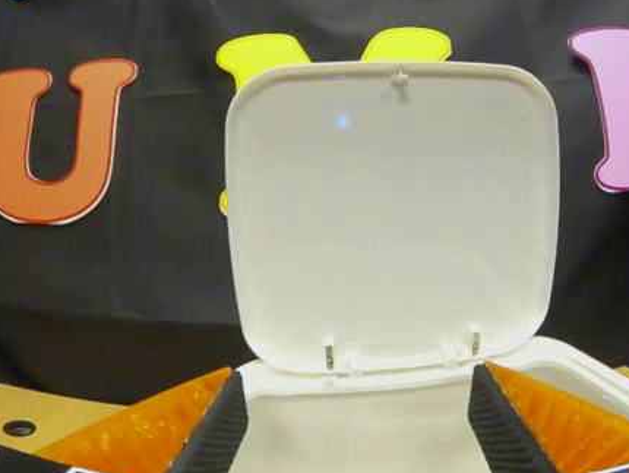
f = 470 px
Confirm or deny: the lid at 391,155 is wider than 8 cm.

Yes.

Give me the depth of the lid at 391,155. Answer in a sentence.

The z-distance from the camera to the lid at 391,155 is 23.7 cm.

